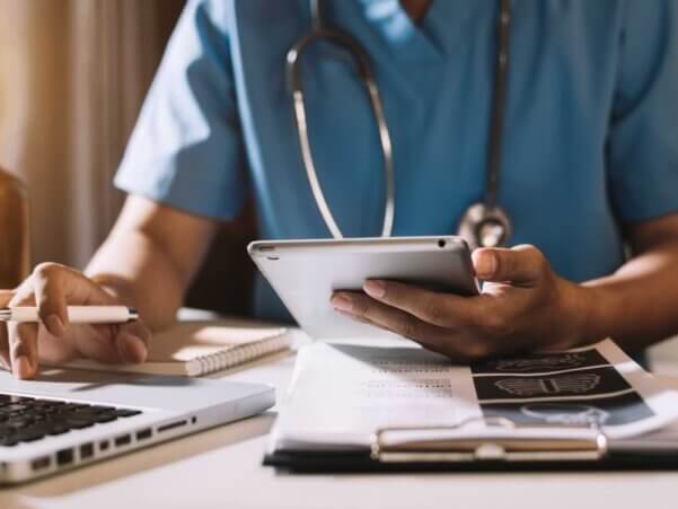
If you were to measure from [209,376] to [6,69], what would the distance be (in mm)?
781

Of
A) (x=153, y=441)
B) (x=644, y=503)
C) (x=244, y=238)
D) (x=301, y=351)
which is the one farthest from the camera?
(x=244, y=238)

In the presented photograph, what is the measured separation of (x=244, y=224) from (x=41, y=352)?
1.03 m

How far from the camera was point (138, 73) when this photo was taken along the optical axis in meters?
1.59

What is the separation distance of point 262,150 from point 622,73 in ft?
1.40

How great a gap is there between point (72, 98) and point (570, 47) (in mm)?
755

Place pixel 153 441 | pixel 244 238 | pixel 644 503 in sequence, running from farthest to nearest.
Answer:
pixel 244 238 → pixel 153 441 → pixel 644 503

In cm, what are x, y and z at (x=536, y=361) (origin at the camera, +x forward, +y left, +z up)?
(70, -14, -8)

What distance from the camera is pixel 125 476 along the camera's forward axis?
0.50 m

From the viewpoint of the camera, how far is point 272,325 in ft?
3.48

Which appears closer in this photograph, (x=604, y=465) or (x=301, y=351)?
(x=604, y=465)

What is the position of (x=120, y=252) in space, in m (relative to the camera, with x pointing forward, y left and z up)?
(1.06, 0.24, 0.00)

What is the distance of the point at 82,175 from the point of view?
4.80 ft

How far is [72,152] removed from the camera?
1.47m

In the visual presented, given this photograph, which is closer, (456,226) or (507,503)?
(507,503)

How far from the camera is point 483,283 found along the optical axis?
76 centimetres

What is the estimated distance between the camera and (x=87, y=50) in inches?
57.9

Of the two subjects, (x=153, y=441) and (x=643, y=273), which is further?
(x=643, y=273)

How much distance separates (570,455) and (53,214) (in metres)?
1.15

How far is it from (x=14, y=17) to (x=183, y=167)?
434mm

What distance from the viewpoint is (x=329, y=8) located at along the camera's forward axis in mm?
1169

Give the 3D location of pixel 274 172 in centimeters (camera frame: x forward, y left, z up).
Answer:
(115, 8, 10)

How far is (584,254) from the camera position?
1130 millimetres
